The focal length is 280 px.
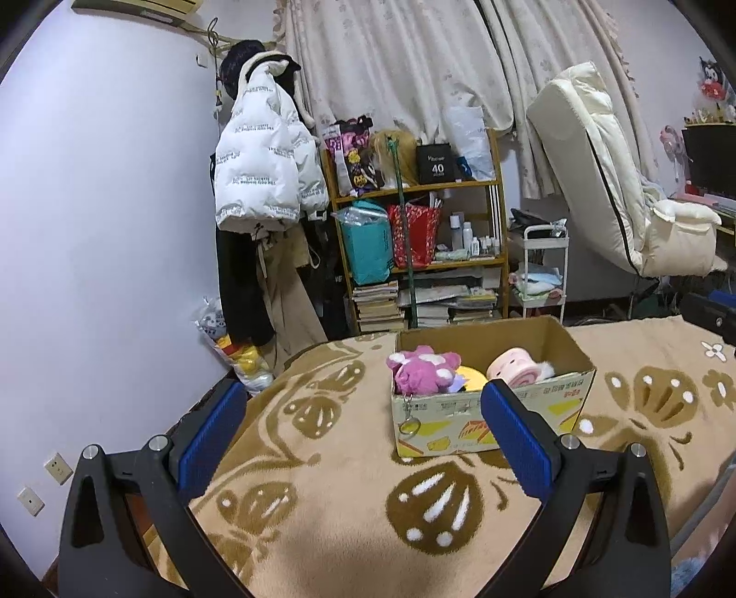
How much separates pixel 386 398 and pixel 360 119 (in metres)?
1.044

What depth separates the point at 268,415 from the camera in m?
0.454

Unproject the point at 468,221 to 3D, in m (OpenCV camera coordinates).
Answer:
(0.496, -0.374, 1.248)

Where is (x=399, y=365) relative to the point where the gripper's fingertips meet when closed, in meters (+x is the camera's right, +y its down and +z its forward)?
(0.040, 0.037, 0.174)

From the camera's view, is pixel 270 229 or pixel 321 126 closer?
pixel 270 229

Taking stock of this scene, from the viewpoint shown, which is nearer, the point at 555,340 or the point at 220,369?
the point at 555,340

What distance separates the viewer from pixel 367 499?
26.8 cm

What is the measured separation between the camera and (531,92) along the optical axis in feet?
2.898

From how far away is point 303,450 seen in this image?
36.1 cm

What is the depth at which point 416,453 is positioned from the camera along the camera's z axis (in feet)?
1.008

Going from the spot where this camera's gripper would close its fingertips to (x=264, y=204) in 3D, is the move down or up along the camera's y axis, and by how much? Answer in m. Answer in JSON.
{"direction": "up", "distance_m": 0.314}

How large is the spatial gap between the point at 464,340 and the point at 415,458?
18.1 centimetres

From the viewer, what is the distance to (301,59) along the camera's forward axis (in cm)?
103.1

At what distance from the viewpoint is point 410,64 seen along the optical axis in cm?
94.2

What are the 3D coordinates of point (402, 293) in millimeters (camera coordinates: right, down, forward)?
(165, -29, 1202)

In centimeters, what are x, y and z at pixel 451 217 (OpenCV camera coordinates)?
(37.0, -35.1, 113.3)

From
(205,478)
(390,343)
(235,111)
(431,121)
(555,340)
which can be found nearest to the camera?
(205,478)

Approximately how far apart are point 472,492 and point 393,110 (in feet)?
4.581

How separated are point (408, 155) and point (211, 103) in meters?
1.072

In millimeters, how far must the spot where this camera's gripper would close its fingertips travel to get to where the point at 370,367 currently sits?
415

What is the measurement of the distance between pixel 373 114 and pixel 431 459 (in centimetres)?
133.1

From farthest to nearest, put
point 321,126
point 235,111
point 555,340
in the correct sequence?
point 321,126 > point 235,111 > point 555,340

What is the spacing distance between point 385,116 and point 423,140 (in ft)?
0.752

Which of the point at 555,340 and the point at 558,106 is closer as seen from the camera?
the point at 555,340

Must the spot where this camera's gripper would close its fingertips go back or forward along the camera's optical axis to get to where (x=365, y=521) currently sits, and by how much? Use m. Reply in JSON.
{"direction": "forward", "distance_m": 0.109}

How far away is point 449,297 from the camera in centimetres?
119.1

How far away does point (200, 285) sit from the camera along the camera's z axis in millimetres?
1080
